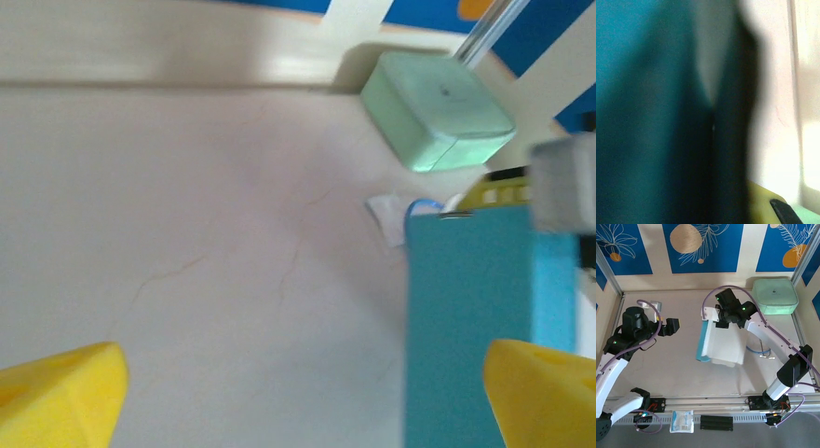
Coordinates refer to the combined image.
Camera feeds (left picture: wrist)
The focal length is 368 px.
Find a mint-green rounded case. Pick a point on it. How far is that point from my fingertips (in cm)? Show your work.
Where the fingertips would meet: at (304, 360), depth ≈ 9.4 cm
Mint-green rounded case: at (435, 110), depth ≈ 64.2 cm
Ahead = object depth − fingertip depth = 64.2 − 9.4 = 54.8 cm
Right of the fingertips ≈ 24.1 cm
Down from the fingertips ≈ -23.3 cm
Distance = √(ahead² + right² + down²) = √(54.8² + 24.1² + (-23.3)²) = 64.2 cm
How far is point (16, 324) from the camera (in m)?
0.337
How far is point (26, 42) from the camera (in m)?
0.456
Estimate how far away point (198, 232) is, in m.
0.454
